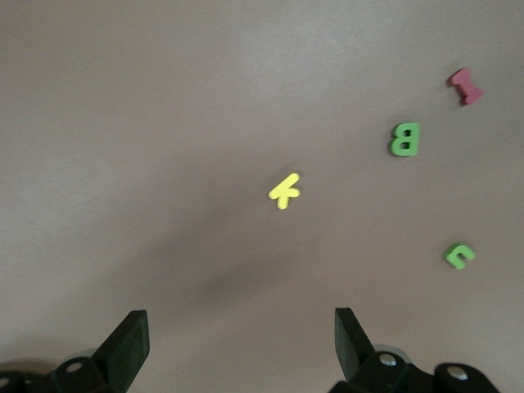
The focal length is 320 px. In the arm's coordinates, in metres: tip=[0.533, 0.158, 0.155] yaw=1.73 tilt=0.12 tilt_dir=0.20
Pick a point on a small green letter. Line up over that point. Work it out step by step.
Small green letter: pixel (404, 143)
Going straight down, the gripper lands at: (250, 219)
Gap right in the picture ≈ 0.151 m
Gap up in the picture ≈ 0.074 m
Picture right, in the arm's axes = (cos(yaw), sin(yaw)) = (cos(1.73), sin(1.73)) = (-0.159, 0.987)
Picture up, in the arm's axes = (-sin(yaw), cos(yaw)) = (-0.987, -0.159)
Move = gap right · picture right + gap up · picture up = 0.151 · (-0.159, 0.987) + 0.074 · (-0.987, -0.159) = (-0.097, 0.137) m
New position = tip + move = (0.533, 0.158) + (-0.097, 0.137) = (0.436, 0.295) m
Distance to move = √((-0.097)² + 0.137²) = 0.168 m
Lined up before moving (within 0.02 m)? 0.168 ≥ 0.02, so no
